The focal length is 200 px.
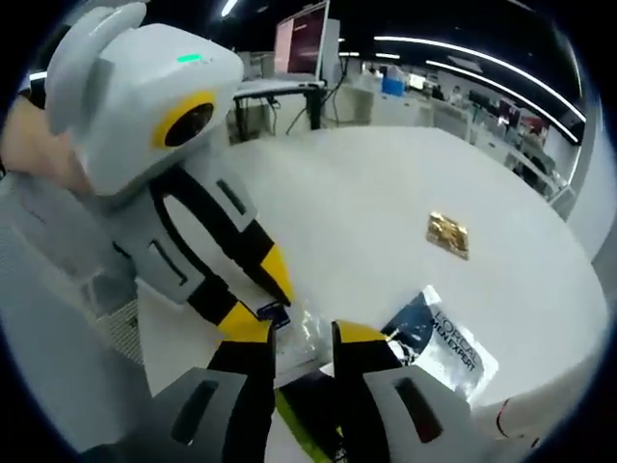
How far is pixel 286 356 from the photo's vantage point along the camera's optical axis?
12.4 centimetres

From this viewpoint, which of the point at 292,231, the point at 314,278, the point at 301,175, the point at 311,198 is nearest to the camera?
the point at 314,278

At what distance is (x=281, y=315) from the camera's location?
0.480 feet

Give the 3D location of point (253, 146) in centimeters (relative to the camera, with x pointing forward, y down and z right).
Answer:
(40.9, -18.9, -11.4)

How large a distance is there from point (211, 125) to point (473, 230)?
1.075ft

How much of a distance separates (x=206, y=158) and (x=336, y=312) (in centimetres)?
14.3

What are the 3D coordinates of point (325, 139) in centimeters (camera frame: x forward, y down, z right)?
(44.2, -21.8, 4.7)

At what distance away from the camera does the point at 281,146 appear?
1.329 feet

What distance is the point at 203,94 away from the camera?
49 millimetres

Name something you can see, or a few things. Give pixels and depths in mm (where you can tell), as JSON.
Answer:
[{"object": "gold sachet", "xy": [448, 231], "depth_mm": 219}, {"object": "clear sachet", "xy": [304, 338]}]

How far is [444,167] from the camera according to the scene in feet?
1.257

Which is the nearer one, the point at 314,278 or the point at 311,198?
the point at 314,278

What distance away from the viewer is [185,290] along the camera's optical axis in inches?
3.51

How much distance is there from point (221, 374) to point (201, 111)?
9.1 cm

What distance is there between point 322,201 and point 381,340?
0.657 ft

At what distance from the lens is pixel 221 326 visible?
9.9 cm

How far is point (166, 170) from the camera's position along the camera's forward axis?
0.087 m

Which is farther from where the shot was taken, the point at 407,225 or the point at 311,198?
the point at 311,198
